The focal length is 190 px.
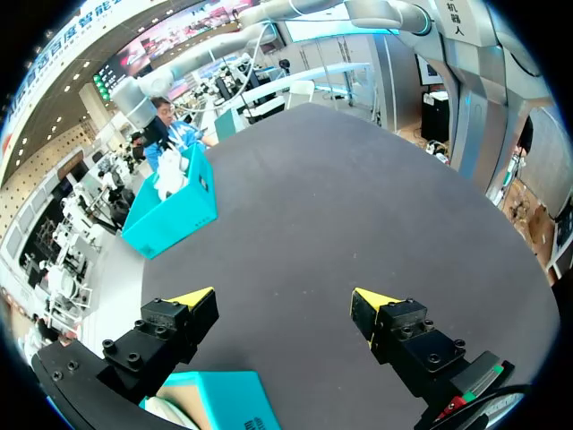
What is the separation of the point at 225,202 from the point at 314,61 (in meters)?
4.864

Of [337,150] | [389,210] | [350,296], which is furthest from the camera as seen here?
[337,150]

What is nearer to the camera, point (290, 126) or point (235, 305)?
point (235, 305)

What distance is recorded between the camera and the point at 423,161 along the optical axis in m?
0.410

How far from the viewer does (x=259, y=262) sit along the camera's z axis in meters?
0.383

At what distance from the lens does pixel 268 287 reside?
0.342 m

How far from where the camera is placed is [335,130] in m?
0.649

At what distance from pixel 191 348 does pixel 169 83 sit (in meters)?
0.672

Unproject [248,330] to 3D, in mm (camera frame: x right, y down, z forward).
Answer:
(-65, 198, 295)

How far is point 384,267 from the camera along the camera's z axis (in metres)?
0.291

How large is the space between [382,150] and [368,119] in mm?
2246

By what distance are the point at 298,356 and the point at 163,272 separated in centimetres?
43.6

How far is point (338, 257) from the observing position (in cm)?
33.5

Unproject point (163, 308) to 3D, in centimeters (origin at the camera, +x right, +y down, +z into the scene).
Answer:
(-5.3, 3.9, 6.4)

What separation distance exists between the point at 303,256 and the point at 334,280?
0.079 meters

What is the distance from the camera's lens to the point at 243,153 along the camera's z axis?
752 mm

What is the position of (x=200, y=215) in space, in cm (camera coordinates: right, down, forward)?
(-23.8, -1.2, 49.7)

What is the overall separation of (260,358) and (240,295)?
0.134 meters

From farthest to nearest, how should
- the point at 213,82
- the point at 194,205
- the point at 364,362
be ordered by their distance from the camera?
the point at 213,82, the point at 194,205, the point at 364,362

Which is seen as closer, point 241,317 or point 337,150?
point 241,317

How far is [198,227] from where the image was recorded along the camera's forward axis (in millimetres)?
518

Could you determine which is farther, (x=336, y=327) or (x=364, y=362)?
(x=336, y=327)

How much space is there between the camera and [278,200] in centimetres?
49.0
